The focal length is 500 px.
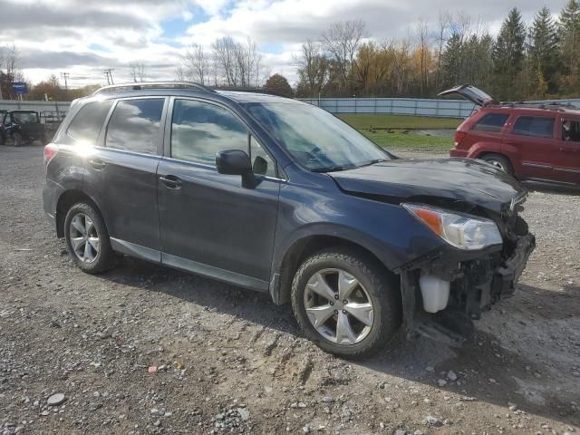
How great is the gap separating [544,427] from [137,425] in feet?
7.40

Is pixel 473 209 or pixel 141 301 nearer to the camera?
pixel 473 209

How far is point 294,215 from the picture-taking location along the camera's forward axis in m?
3.44

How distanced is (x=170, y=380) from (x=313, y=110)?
107 inches

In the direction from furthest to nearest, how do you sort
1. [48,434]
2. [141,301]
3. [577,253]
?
[577,253] > [141,301] > [48,434]

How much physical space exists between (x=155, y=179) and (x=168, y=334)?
1282mm

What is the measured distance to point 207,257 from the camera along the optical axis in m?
3.98

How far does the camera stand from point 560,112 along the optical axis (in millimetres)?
10086

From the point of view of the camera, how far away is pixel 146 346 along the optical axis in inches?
143

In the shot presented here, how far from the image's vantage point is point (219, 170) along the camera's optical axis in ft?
11.5

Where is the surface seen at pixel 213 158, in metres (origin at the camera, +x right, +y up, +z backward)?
(-0.60, 0.47, -3.91)

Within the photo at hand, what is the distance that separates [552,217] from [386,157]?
4469 millimetres

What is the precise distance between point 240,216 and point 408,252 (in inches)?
51.3

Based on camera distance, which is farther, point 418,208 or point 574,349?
point 574,349

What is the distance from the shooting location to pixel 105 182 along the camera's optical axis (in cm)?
455

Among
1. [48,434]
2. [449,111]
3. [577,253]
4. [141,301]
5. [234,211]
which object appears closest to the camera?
[48,434]

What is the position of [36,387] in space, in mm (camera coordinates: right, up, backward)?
(-1581, -1060, -3094)

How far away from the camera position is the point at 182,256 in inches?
164

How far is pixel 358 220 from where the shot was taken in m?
3.18

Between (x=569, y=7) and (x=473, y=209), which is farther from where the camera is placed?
(x=569, y=7)

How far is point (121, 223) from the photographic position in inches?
178

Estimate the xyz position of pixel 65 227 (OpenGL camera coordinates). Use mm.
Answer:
(-2303, -98, -5090)

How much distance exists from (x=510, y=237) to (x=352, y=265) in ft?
3.98
